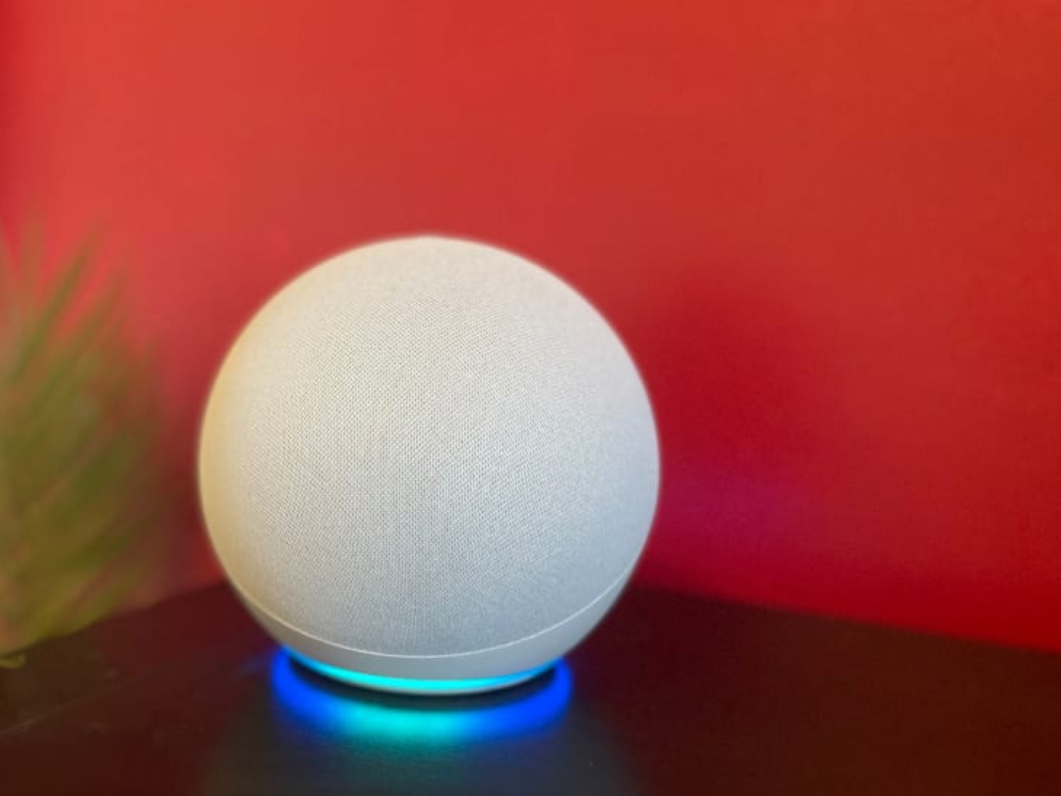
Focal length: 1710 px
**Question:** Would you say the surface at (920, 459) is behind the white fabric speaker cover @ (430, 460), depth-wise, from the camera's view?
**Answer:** Yep

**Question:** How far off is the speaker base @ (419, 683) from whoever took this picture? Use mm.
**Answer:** 553 millimetres

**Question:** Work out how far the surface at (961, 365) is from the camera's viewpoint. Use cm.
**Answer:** 59.1 centimetres

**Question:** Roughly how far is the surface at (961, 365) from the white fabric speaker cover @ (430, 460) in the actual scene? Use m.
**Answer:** 0.207 metres

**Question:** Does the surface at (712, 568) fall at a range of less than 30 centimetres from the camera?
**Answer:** Nope

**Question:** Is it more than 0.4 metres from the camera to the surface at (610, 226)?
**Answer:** Yep

